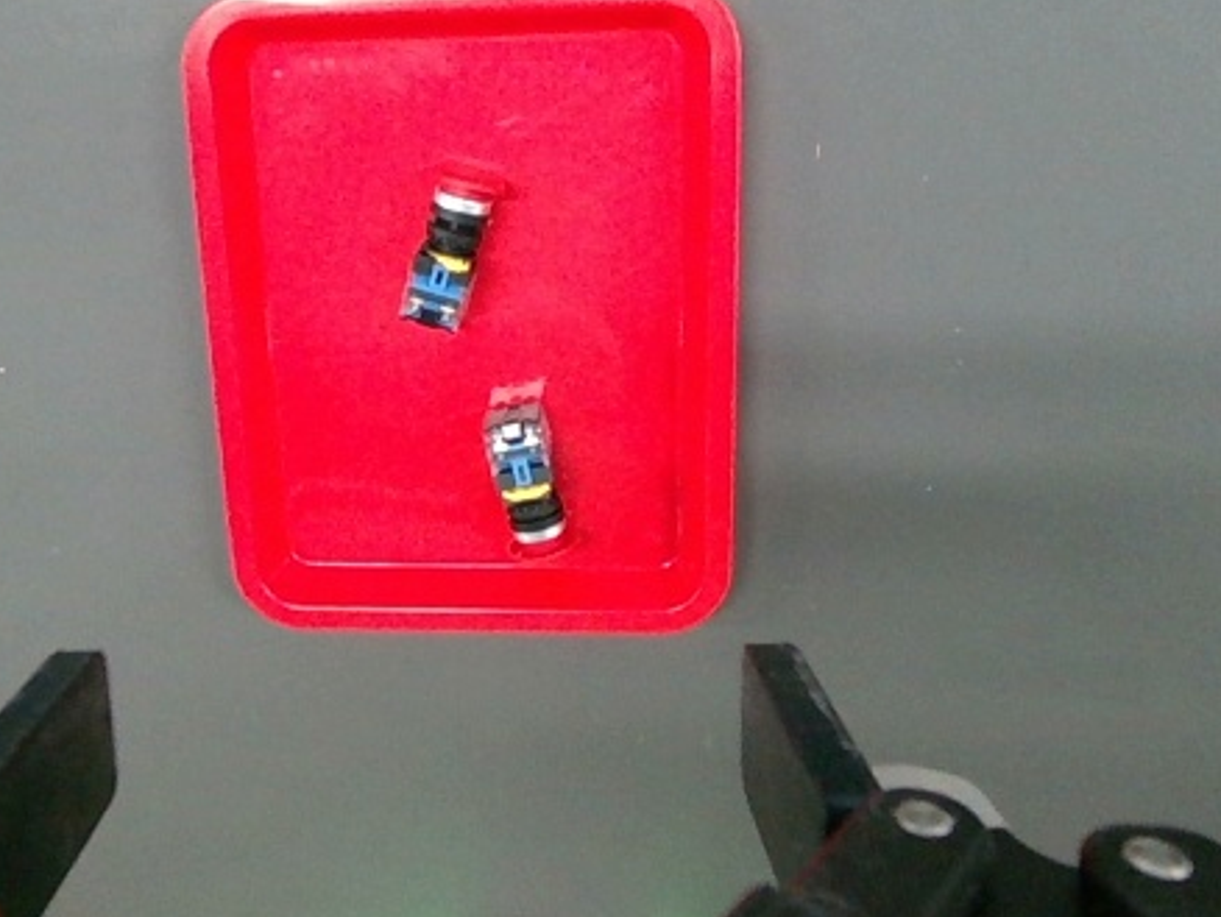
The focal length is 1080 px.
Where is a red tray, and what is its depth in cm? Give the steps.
Pixel: (581, 96)
Edges: (207, 303), (734, 303)
Apparent size = 734 − 207 = 527 px
True size ≈ 26.7 cm
Distance = focal length × true size ÷ apparent size = 1080 × 26.7 ÷ 527 = 54.7 cm
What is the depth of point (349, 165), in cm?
55.3
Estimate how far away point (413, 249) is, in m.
0.561
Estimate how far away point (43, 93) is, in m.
0.559
